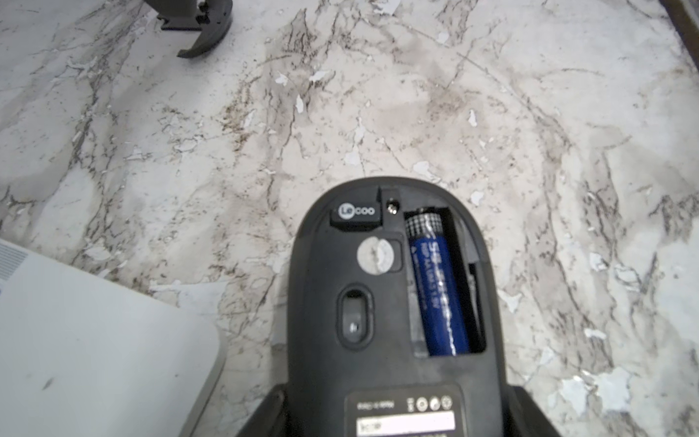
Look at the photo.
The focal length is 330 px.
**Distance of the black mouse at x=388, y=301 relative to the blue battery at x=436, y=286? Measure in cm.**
1.3 centimeters

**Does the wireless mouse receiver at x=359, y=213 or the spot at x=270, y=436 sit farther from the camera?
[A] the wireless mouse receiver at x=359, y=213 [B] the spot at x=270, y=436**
[A] the wireless mouse receiver at x=359, y=213

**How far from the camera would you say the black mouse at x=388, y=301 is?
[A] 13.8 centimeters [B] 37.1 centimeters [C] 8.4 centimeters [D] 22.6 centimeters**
[C] 8.4 centimeters

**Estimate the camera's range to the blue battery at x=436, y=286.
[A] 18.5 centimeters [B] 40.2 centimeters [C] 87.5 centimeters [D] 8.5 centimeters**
[D] 8.5 centimeters

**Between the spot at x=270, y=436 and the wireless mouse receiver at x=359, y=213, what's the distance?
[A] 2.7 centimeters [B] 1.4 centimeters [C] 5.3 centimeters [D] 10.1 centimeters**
[C] 5.3 centimeters

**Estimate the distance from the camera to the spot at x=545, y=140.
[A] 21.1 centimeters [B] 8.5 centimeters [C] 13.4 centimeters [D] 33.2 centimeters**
[C] 13.4 centimeters

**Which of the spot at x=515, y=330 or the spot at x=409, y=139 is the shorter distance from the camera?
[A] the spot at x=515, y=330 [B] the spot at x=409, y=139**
[A] the spot at x=515, y=330

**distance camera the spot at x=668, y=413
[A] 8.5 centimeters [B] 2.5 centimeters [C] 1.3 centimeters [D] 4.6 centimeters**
[A] 8.5 centimeters

